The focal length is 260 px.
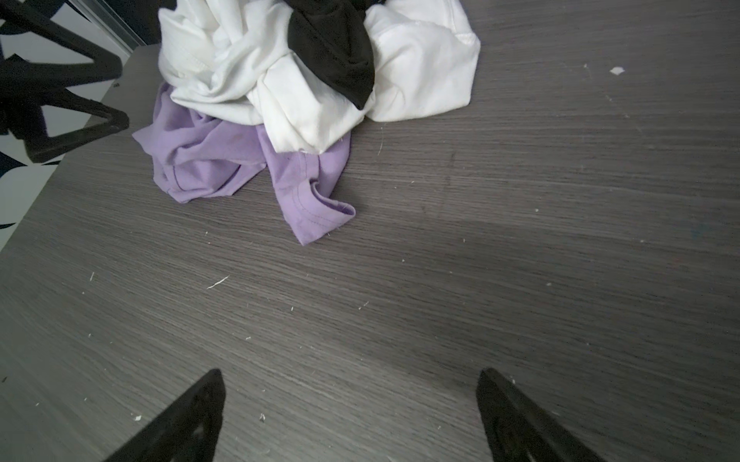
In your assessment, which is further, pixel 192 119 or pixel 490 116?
pixel 192 119

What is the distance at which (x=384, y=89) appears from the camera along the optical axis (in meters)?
0.220

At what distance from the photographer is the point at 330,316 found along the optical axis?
0.192 m

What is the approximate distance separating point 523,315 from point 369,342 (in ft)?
0.318

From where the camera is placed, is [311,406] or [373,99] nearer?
[311,406]

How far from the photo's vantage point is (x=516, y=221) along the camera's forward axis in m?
0.175

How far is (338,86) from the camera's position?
194 millimetres

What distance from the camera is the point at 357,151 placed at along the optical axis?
0.240m

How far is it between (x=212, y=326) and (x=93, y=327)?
6.26 inches

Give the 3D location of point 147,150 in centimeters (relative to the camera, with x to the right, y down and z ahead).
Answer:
(-20.8, -7.9, 26.1)

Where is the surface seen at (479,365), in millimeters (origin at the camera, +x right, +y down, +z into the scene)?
(74, 73, 153)

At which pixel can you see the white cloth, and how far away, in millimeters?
(280, 80), 189 millimeters

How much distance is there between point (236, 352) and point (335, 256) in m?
0.106

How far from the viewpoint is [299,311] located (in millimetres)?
201

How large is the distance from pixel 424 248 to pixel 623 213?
119 mm

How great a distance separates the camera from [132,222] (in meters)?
0.312

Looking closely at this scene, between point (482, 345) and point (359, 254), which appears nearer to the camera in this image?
point (482, 345)

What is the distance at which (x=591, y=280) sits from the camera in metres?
0.151
